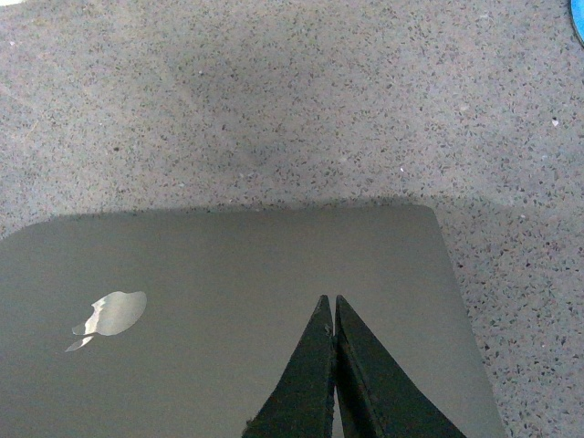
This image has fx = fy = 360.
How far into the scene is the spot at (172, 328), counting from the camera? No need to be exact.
From where the picture was taken, the spot at (172, 328) is about 24 cm away.
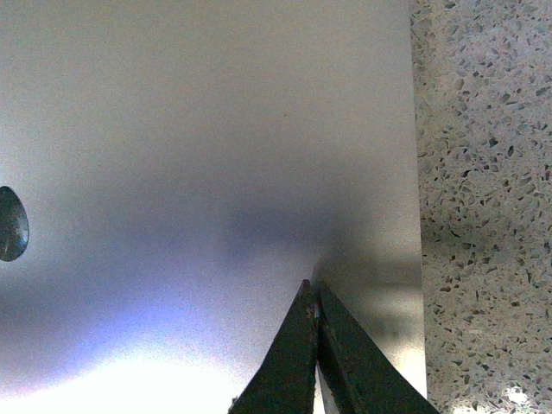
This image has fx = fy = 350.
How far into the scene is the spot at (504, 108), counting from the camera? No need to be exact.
From where the picture was taken, the spot at (504, 108) is about 11 cm away.
